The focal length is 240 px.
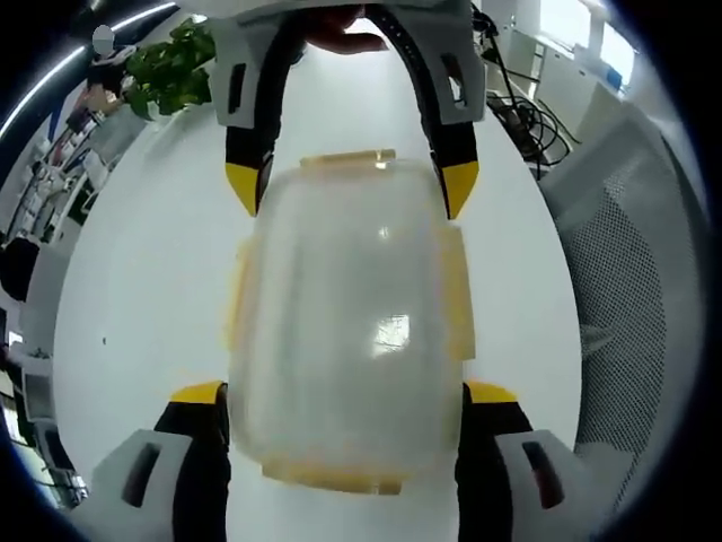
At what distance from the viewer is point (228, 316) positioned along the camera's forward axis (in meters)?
0.193

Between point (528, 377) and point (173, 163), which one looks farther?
point (173, 163)

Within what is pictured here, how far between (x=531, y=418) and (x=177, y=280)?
0.372m

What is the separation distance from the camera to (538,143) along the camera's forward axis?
331 mm

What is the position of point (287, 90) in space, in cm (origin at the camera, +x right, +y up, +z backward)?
(-13.7, 36.1, -35.6)

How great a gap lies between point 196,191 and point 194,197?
0.011 metres

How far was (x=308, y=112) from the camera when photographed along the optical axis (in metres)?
0.299

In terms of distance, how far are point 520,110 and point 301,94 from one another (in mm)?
471

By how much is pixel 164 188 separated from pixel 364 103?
1.246 feet

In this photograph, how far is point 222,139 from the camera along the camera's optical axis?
32.3 centimetres

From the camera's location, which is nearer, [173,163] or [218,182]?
[218,182]

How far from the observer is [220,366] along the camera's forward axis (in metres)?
0.176

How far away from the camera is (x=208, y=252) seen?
0.741ft

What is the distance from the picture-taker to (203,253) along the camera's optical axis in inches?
8.93

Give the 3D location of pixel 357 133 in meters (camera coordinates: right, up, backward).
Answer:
(0.001, 0.171, -0.257)

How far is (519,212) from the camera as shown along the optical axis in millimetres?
186

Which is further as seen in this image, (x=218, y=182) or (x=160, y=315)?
(x=218, y=182)
